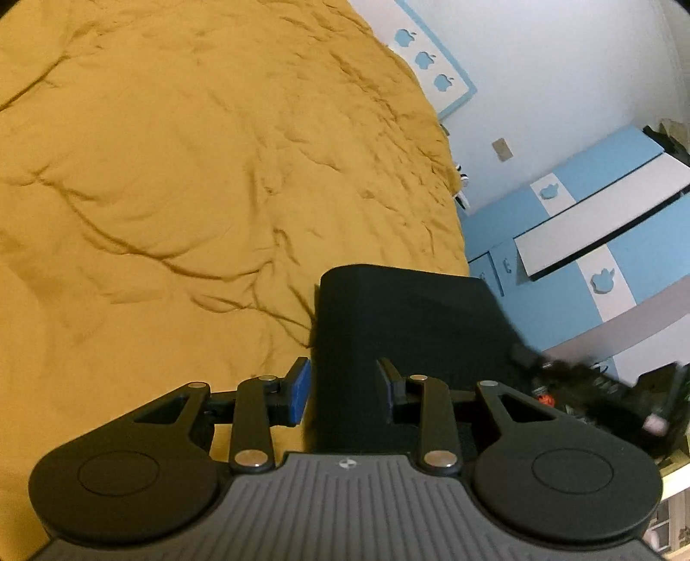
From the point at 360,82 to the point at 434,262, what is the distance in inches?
30.70

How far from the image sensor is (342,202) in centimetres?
50.2

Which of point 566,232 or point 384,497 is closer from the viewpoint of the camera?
point 384,497

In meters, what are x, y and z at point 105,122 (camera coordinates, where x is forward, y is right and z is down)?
(0.225, -0.243, -0.164)

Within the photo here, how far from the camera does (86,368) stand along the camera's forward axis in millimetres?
142

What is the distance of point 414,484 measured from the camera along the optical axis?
0.175ft

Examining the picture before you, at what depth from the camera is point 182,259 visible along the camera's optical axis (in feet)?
0.824

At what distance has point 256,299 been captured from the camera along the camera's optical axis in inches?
11.71

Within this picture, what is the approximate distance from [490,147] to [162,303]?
2.133 m

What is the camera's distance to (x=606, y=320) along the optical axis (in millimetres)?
1090

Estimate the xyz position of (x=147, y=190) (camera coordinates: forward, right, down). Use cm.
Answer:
(24.6, -18.4, -8.8)

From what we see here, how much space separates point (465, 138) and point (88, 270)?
2.099m

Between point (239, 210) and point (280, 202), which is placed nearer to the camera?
point (239, 210)

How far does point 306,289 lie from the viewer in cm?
35.2

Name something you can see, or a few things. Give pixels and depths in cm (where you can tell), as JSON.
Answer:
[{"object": "pants", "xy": [388, 319]}, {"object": "rumpled yellow cover", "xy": [173, 173], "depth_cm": 27.7}]

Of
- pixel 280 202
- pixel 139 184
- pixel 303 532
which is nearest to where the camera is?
pixel 303 532

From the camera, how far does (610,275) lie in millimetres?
1155

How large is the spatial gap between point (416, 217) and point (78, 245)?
0.700 m
